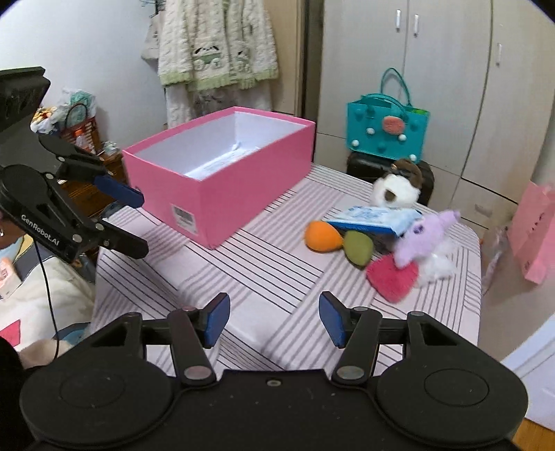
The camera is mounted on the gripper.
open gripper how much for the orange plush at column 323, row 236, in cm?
5.1 centimetres
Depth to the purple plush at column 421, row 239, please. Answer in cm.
27.1 centimetres
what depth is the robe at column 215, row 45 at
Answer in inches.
31.9 inches
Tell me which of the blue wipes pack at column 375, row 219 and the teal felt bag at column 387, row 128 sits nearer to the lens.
the blue wipes pack
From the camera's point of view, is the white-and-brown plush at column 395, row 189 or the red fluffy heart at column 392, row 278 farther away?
the white-and-brown plush
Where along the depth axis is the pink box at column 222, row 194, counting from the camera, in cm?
31.7 centimetres
